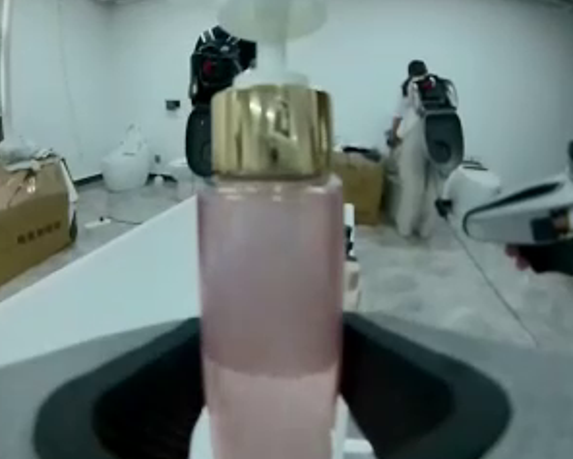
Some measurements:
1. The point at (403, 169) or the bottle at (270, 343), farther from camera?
The point at (403, 169).
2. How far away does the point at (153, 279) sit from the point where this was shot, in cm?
95.2 centimetres.
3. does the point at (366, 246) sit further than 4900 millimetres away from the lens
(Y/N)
N.
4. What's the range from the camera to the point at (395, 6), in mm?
2332 millimetres.
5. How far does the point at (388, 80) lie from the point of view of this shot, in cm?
265.6 centimetres.
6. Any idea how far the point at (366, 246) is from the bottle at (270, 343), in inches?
86.4 inches.
